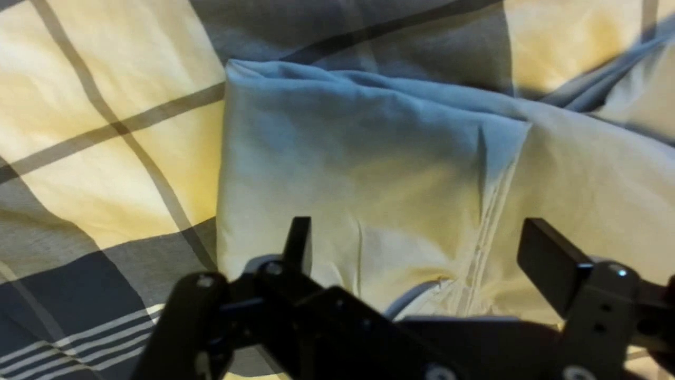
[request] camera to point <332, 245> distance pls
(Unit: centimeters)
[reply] 25
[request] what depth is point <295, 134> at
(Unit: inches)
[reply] 9
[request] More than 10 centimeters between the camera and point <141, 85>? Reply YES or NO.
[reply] YES
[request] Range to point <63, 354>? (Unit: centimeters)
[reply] 33
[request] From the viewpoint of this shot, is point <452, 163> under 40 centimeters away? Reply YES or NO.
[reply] YES
